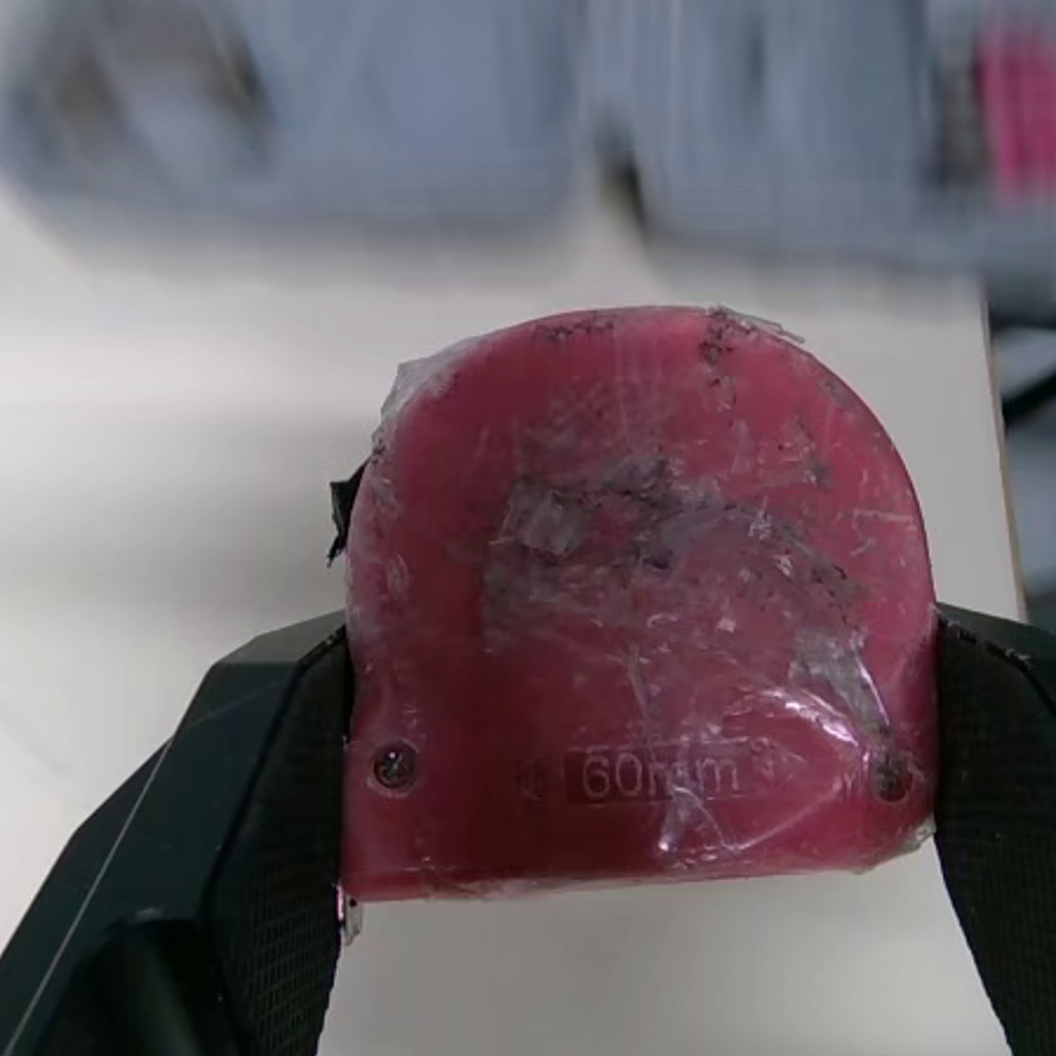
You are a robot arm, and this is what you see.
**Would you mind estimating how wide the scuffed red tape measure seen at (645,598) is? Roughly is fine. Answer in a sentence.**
The width of the scuffed red tape measure seen at (645,598) is 0.06 m.

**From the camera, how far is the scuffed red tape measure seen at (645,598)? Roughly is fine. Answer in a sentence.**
The scene depth at the scuffed red tape measure seen at (645,598) is 0.09 m.

